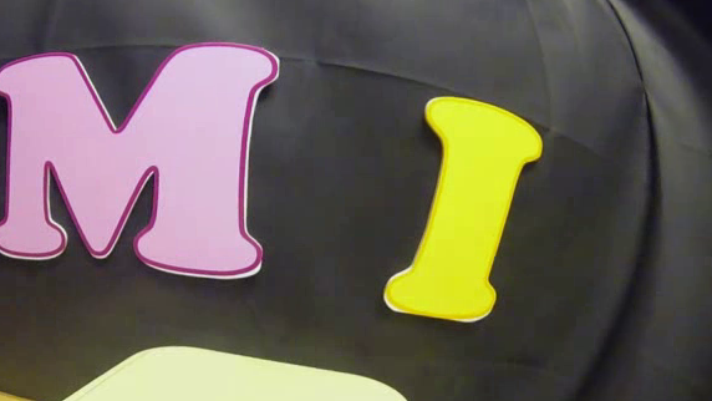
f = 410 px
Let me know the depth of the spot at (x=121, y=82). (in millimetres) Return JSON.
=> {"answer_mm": 385}
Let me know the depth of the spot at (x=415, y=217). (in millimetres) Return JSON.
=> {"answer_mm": 465}
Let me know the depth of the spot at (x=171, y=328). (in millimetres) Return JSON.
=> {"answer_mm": 427}
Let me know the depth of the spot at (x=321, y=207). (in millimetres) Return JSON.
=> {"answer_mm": 442}
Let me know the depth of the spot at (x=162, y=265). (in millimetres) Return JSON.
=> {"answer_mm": 411}
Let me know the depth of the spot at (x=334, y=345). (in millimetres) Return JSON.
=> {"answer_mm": 471}
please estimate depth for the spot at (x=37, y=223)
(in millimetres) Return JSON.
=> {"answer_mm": 372}
